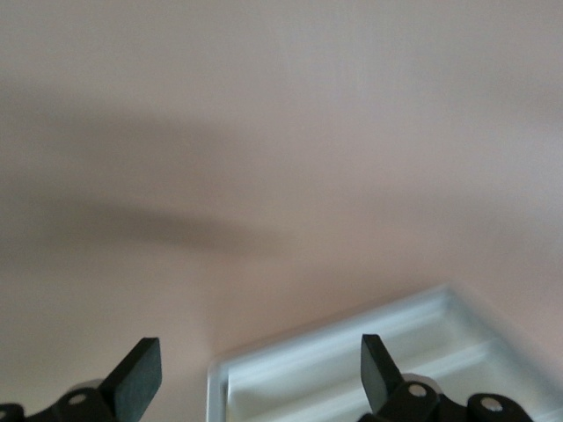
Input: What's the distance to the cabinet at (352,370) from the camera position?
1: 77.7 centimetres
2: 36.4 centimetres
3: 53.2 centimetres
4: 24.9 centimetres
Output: 2
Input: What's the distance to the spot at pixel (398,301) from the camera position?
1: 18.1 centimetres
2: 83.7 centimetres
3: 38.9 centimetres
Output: 3
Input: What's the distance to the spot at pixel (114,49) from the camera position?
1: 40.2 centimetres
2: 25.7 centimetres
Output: 2
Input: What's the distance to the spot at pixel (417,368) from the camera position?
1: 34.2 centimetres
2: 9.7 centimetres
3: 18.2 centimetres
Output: 1
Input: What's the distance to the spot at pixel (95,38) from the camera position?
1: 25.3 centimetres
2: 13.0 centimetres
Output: 1
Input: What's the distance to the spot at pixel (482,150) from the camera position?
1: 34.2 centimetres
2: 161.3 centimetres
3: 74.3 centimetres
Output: 1
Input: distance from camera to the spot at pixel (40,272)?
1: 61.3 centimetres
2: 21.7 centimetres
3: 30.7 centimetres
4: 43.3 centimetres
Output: 3
